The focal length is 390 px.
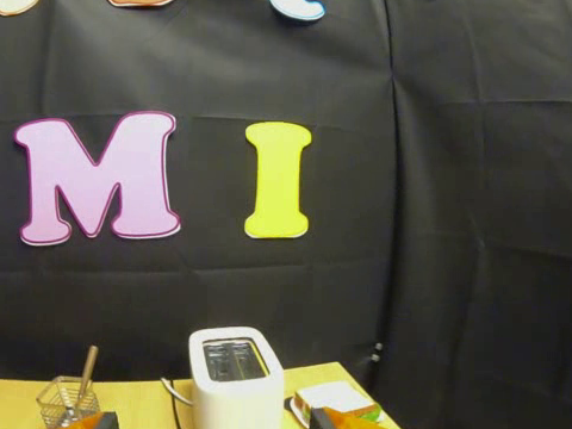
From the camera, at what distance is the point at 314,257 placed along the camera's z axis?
973 mm

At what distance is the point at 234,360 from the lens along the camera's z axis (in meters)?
0.54

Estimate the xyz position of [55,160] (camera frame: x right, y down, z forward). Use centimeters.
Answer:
(-50.3, -14.9, 73.2)

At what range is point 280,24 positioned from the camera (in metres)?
0.93

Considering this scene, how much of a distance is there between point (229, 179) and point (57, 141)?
412 millimetres

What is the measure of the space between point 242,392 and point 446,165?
0.79 meters

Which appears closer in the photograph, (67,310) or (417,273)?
(67,310)

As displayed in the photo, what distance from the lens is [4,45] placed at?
2.136 ft

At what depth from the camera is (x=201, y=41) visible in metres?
0.85

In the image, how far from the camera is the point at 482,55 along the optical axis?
32.51 inches

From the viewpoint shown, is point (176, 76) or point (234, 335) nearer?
point (234, 335)

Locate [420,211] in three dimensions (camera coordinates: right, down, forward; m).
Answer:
(0.365, -0.015, 0.992)

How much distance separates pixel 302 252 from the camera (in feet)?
3.15

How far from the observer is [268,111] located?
91.3cm

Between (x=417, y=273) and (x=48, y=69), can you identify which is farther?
(x=417, y=273)

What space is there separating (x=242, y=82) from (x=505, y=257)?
77.8 centimetres

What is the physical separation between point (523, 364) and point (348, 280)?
0.54 meters

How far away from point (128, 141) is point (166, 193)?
0.16m

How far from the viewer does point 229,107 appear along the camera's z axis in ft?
2.88

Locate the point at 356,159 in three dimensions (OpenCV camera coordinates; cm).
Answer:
(19.4, -16.8, 100.8)

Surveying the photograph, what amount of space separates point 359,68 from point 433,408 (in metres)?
1.08
